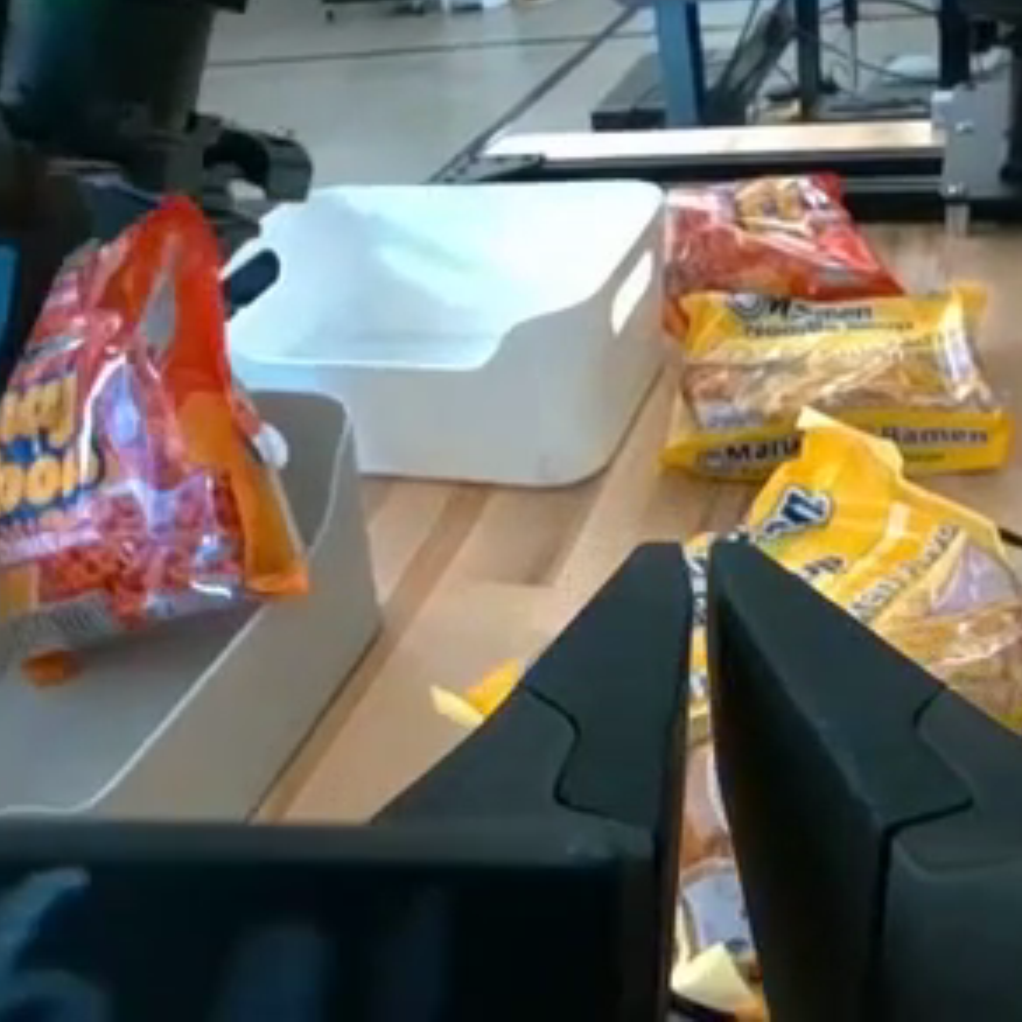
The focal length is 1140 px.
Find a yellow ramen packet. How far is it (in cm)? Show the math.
Position in the image: (869, 362)
Edge pixels: (681, 387), (982, 377)
Size in pixels = sqrt((982 - 681)**2 + (387 - 377)**2) = 301 px
Real size ~ 11.4 cm
Distance = focal length * real size / size in pixels = 1140 * 11.4 / 301 = 43.2 cm
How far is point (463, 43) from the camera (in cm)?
499.0
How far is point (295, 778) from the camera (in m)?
0.340
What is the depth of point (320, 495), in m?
0.370
